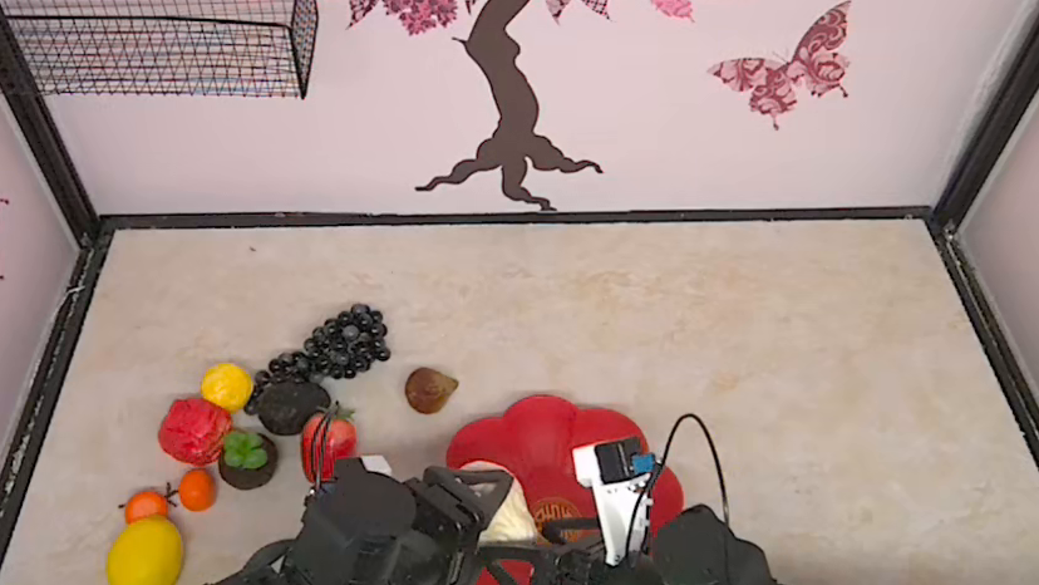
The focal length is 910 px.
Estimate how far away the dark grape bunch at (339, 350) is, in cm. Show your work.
True size ≈ 12.8 cm
Endpoints: (292, 379), (386, 322)
Size in the image = √((386 − 292)² + (379 − 322)²) = 110 px
Depth = focal length × true size ÷ size in the image = 910 × 12.8 ÷ 110 = 105.9 cm
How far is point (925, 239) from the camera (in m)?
1.225
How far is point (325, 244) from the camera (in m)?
1.218
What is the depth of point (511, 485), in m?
0.765
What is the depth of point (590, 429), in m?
0.995
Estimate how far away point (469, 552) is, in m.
0.690
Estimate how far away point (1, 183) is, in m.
1.057
